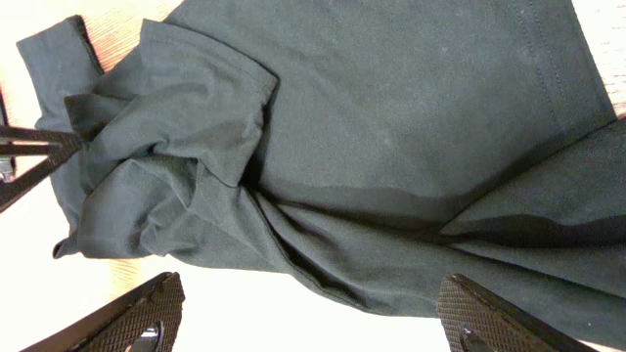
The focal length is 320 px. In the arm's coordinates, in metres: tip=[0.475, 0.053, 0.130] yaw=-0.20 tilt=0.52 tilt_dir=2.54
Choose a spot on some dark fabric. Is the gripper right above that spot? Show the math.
Dark fabric: at (335, 143)
Going straight down, the gripper lands at: (407, 185)
Offset right in the image ≈ -0.054 m
Offset up in the image ≈ 0.025 m
Image right, in the arm's axes = (cos(yaw), sin(yaw)) = (cos(-0.20), sin(-0.20)) = (0.980, -0.199)
Image up, in the arm's axes = (-sin(yaw), cos(yaw)) = (0.199, 0.980)
Move = offset right * image right + offset up * image up = -0.054 * (0.980, -0.199) + 0.025 * (0.199, 0.980) = (-0.048, 0.035) m
Target = tip + move = (0.475, 0.053) + (-0.048, 0.035) = (0.427, 0.088) m
Distance to move = sqrt((-0.048)^2 + 0.035^2) = 0.059 m
Lined up (within 0.02 m)? 0.059 >= 0.02, so no
